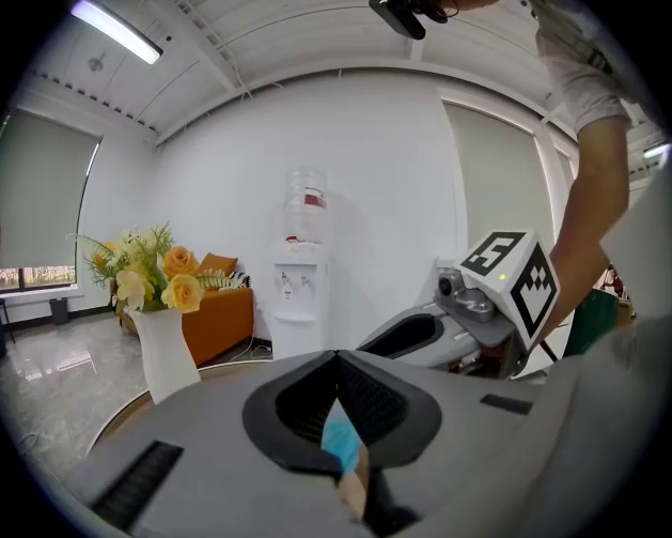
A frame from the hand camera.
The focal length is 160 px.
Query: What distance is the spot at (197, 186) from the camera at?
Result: Around 138.4 centimetres.
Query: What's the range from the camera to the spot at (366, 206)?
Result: Around 108.9 centimetres.
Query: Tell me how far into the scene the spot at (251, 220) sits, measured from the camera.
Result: Around 124.7 centimetres.
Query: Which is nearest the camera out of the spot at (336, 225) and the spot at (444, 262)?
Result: The spot at (444, 262).
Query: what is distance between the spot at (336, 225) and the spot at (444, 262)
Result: Around 77.3 centimetres.
